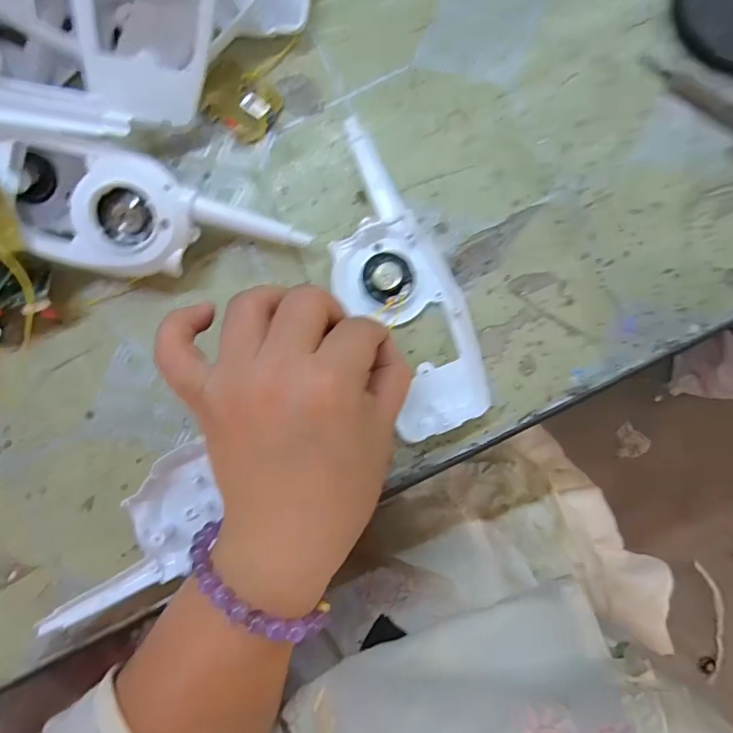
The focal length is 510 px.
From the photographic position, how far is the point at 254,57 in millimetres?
278

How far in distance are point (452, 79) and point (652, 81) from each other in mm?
106

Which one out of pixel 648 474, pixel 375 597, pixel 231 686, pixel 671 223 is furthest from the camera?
pixel 648 474

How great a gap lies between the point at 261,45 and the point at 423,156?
4.20 inches

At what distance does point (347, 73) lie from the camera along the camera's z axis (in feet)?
0.918

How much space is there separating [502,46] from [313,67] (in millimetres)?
104

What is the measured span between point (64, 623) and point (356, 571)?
0.172 meters

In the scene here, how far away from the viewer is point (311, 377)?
192 millimetres

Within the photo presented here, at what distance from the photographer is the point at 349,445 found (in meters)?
0.193

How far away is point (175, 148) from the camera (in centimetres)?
28.4

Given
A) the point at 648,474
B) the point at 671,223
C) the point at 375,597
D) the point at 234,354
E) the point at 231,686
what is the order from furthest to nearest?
the point at 648,474, the point at 375,597, the point at 671,223, the point at 231,686, the point at 234,354

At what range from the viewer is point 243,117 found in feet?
0.904

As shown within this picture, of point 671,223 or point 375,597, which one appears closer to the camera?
point 671,223

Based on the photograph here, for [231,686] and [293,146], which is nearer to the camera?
[231,686]

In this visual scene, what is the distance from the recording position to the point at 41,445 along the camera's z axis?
0.929 feet

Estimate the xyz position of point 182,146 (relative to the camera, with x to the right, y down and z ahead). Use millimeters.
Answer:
(-100, -121, 284)

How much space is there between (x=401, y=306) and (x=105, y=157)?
15.8 cm

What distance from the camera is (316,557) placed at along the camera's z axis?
19.8cm

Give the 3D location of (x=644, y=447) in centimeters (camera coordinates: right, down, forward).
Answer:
(51.3, 14.7, 92.6)

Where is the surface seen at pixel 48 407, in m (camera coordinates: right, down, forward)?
(-0.170, 0.022, 0.282)

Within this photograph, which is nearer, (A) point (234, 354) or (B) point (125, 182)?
(A) point (234, 354)

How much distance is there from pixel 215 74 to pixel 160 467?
0.210m

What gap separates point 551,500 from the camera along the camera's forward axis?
37.3 centimetres
